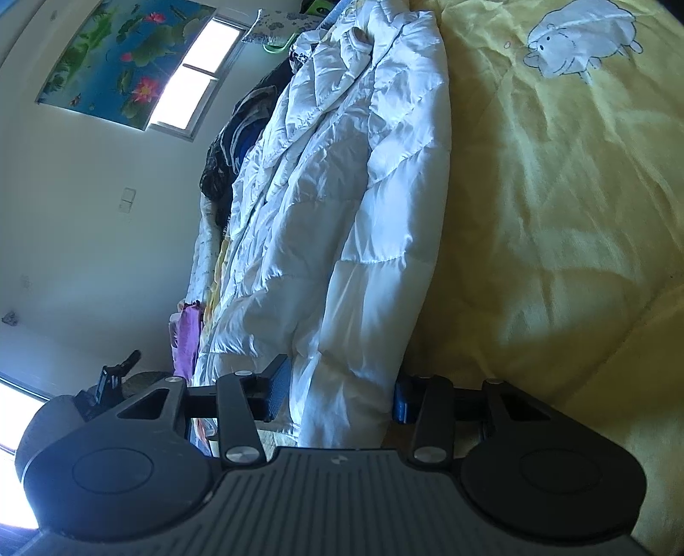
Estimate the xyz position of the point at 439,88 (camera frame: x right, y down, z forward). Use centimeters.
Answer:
(5.7, -11.2, 15.8)

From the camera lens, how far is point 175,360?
1.197 metres

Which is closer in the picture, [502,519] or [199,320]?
[502,519]

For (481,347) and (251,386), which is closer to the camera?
(251,386)

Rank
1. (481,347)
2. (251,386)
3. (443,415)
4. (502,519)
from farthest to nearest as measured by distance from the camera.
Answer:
1. (481,347)
2. (251,386)
3. (443,415)
4. (502,519)

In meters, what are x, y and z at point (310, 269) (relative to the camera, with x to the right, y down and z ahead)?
(-0.021, -0.006, 0.207)

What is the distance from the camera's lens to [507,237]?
0.120 metres

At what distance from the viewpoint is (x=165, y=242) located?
2087 millimetres

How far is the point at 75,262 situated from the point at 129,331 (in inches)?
27.78

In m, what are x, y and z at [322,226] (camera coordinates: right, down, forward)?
(-0.013, -0.035, 0.212)

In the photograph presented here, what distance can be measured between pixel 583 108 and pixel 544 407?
0.120 meters

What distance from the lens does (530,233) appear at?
0.111m

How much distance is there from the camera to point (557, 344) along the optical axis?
91mm

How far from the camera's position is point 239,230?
556mm

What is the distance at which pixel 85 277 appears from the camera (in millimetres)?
1836

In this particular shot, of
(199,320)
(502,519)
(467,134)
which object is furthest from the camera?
(199,320)

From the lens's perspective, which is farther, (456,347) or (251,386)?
(456,347)

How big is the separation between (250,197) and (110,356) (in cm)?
239.8

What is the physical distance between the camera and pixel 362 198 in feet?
0.697

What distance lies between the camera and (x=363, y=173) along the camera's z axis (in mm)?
215

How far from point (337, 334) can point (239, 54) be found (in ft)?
8.977

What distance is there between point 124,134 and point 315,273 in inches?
97.88

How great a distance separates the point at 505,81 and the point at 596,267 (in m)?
0.116
